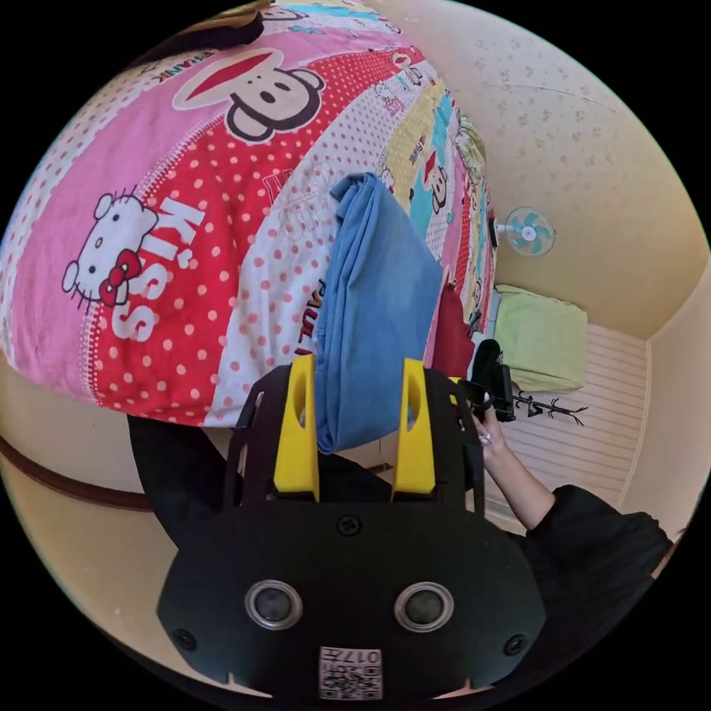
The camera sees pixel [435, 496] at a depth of 5.8 cm.
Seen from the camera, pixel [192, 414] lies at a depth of 12.5 cm.
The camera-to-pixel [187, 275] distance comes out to 10.3 cm.
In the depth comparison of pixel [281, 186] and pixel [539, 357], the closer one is pixel [281, 186].
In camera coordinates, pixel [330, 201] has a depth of 18.3 cm.
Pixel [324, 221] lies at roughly 18.4 cm from the camera.
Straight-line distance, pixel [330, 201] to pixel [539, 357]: 206.6 cm.
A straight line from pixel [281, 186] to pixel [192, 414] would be 20.7 cm long.
